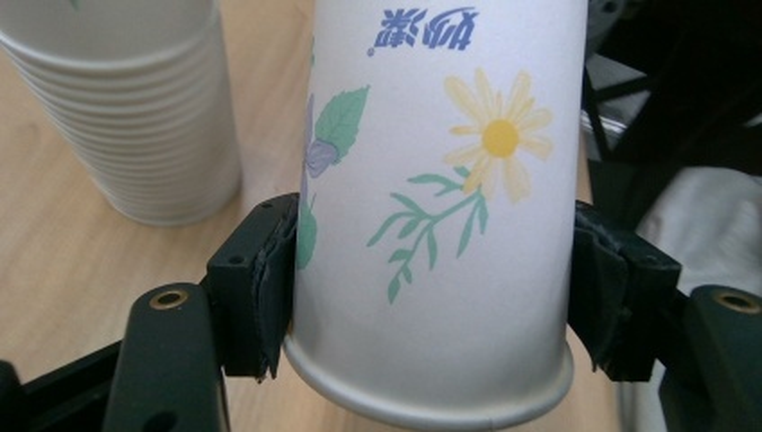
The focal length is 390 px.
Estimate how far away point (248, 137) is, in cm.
24.4
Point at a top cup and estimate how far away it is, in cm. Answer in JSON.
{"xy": [49, 27], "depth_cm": 11.2}
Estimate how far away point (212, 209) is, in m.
0.210
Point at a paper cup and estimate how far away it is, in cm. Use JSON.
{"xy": [425, 341], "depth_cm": 6.2}
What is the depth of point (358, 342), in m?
0.064
